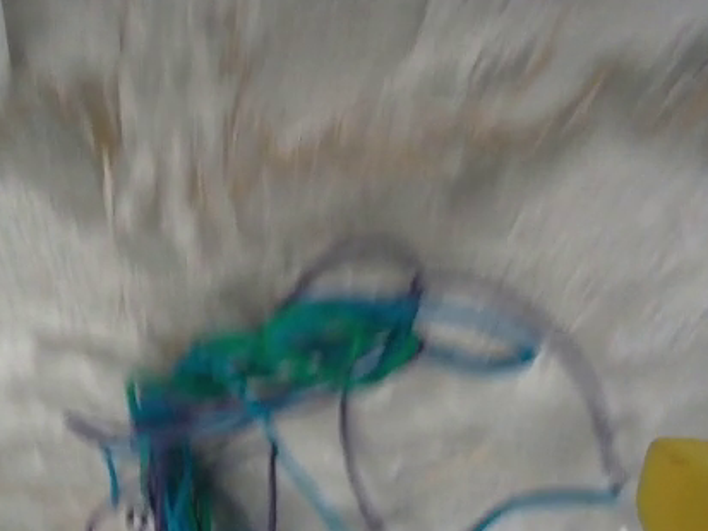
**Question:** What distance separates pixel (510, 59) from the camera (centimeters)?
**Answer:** Roughly 18.2 cm

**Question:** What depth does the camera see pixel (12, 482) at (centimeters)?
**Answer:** Roughly 22.6 cm

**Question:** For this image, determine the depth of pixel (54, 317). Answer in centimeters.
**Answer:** Roughly 21.7 cm

